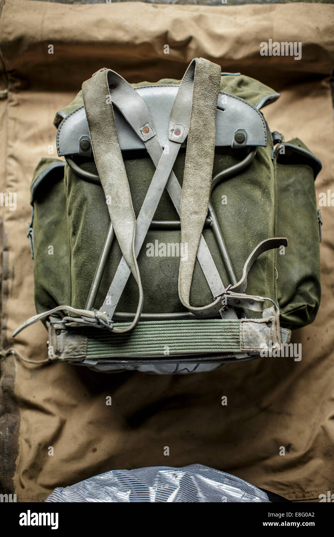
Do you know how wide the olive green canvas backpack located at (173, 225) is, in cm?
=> My estimate is 46.7 cm.
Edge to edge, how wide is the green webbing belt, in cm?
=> About 5.2 cm.
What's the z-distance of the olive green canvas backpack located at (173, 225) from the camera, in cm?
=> Roughly 111.0 cm.
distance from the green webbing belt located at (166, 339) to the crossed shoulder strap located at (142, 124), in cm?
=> Close to 34.4 cm.
